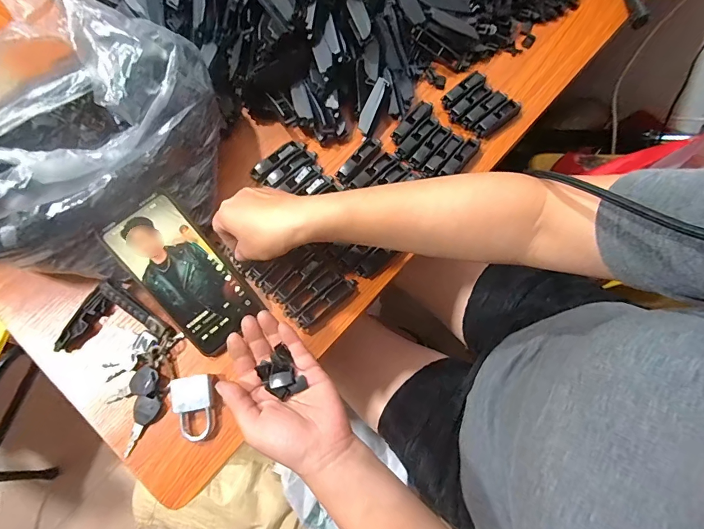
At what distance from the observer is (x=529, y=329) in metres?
0.458

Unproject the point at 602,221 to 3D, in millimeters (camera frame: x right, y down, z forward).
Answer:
(164, -28, 257)

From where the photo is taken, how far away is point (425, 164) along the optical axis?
18.08 inches

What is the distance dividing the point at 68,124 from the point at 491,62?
513 millimetres

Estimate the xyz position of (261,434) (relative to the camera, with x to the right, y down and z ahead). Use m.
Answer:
(-0.071, 0.133, 0.304)

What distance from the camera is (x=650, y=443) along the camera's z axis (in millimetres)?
205

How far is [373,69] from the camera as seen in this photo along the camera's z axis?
18.55 inches

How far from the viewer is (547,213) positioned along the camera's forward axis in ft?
0.958

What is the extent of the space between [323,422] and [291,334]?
0.266 ft

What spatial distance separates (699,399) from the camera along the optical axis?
0.653 feet

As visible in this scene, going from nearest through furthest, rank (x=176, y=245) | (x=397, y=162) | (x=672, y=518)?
(x=672, y=518), (x=176, y=245), (x=397, y=162)

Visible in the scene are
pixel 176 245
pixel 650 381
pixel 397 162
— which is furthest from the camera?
pixel 397 162

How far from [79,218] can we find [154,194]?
0.068m

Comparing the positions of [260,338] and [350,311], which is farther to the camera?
[350,311]

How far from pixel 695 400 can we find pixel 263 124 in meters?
0.469

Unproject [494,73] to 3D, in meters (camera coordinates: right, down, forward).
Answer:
(0.185, -0.248, 0.511)

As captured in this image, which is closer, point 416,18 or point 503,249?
point 503,249

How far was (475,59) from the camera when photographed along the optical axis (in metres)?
0.509

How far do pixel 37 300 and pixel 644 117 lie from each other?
4.059 feet

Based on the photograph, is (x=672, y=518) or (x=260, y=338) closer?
(x=672, y=518)

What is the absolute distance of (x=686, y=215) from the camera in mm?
222

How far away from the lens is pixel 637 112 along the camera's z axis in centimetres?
95.7

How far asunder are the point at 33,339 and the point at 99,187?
0.619ft
